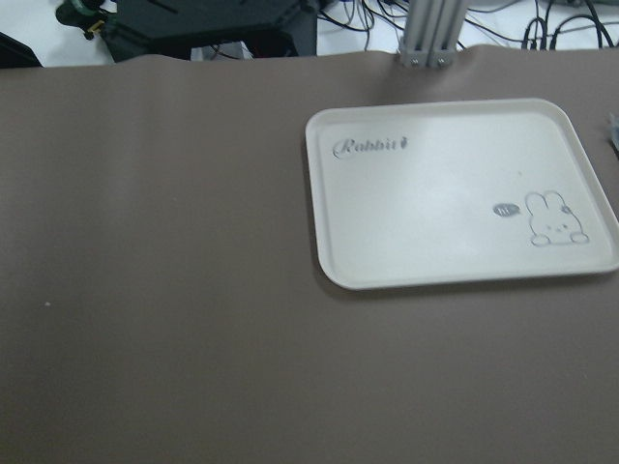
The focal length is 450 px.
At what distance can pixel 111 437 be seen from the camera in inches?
14.49

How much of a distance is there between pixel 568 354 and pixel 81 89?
24.02 inches

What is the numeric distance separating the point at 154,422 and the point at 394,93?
0.443 meters

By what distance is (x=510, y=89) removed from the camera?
22.00 inches

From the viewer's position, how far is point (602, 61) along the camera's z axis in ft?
1.918

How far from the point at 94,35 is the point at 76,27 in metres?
0.049

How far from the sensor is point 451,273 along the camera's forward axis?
0.436m

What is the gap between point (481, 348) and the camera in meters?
0.403

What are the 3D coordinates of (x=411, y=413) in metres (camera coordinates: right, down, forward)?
(0.085, 0.150, 0.377)

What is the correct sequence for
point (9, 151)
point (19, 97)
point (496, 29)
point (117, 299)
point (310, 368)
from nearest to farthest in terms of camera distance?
point (310, 368)
point (117, 299)
point (9, 151)
point (19, 97)
point (496, 29)

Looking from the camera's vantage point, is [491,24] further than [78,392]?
Yes

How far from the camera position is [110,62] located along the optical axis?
0.723 metres

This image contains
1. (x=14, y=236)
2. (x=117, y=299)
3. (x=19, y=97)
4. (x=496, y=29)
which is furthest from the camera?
(x=496, y=29)

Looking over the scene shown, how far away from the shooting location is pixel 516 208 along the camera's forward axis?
1.551 ft

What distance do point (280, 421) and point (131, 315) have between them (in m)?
0.168

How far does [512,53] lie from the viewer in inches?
23.19

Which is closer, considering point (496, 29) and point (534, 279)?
point (534, 279)

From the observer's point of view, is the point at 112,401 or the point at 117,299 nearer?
the point at 112,401

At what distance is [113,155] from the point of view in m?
0.509

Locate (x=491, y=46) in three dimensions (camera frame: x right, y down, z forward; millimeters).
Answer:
(239, -247, 591)

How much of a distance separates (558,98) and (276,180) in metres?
0.364

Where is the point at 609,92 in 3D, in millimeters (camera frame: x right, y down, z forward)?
(374, -178, 558)

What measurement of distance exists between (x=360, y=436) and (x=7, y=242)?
1.288 ft
